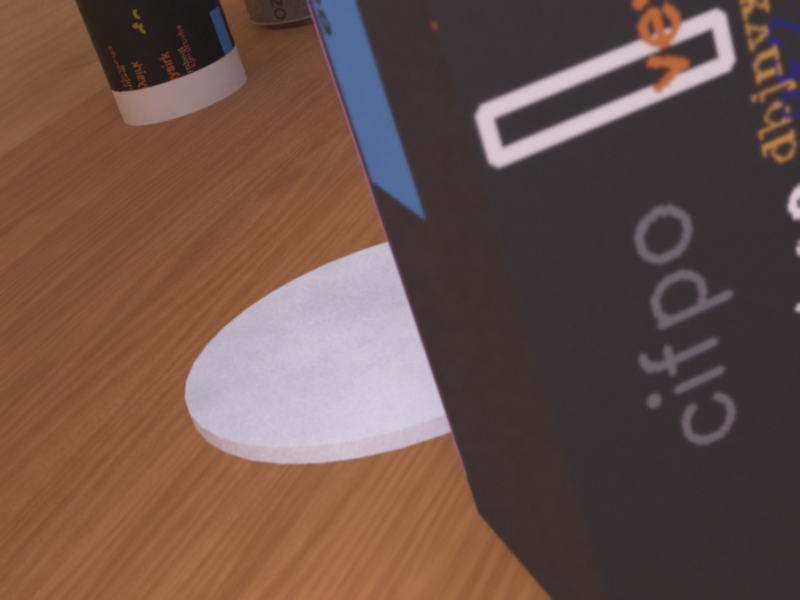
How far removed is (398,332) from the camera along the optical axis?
313 millimetres

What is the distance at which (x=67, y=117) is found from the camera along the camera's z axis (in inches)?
24.75

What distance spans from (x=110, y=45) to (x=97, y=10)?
1.5 centimetres

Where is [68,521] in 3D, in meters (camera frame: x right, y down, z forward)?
(-0.068, 0.046, 0.289)

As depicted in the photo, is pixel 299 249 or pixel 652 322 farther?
pixel 299 249

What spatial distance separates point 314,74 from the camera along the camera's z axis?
563 millimetres

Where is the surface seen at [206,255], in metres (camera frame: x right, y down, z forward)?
(-0.057, -0.013, 0.409)

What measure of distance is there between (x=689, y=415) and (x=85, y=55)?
669mm

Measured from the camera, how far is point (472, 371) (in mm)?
205

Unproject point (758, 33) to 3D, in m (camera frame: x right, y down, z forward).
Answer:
(0.043, -0.032, 0.167)

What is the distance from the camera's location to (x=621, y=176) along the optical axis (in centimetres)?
16.7

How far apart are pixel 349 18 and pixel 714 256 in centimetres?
5.8

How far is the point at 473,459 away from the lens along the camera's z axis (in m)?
0.230

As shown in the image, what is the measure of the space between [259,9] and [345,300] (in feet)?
1.148

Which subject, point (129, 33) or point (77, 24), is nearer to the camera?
point (129, 33)

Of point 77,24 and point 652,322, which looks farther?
point 77,24

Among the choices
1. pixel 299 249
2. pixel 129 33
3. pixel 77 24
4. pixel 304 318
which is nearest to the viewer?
pixel 304 318

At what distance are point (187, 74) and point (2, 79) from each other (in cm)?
21.6

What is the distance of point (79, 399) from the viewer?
0.344 metres

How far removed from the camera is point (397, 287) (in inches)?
13.22

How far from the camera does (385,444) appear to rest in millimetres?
275

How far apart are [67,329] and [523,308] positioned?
24.6 centimetres

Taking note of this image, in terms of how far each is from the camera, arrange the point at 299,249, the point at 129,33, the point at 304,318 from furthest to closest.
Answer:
the point at 129,33
the point at 299,249
the point at 304,318
